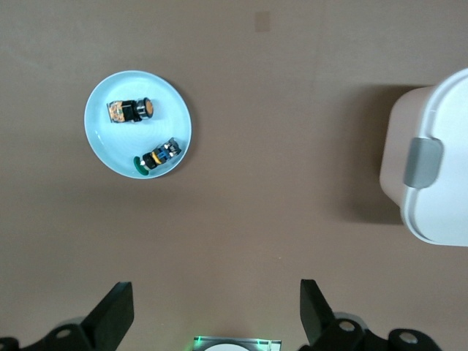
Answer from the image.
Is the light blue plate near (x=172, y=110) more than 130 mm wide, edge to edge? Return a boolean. true
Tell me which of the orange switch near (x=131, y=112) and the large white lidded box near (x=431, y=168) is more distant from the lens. My answer is the orange switch.
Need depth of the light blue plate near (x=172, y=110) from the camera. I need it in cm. The light blue plate near (x=172, y=110) sits about 48.9 cm away.
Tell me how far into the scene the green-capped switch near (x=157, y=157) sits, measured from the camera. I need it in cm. Looks like 47.6 cm.
